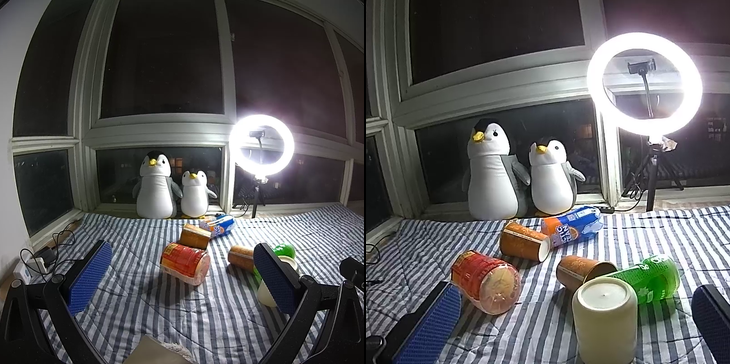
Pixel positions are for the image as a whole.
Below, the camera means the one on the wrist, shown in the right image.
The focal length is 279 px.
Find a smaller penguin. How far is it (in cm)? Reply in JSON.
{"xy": [553, 180], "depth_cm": 76.3}
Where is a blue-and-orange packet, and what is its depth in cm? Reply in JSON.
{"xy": [572, 230], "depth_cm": 59.9}
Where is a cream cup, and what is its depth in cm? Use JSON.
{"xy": [605, 327], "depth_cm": 27.4}
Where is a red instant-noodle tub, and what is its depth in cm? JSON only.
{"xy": [486, 282], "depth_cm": 38.8}
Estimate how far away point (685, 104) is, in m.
0.577
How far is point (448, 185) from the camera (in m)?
0.967
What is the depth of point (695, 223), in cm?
62.8
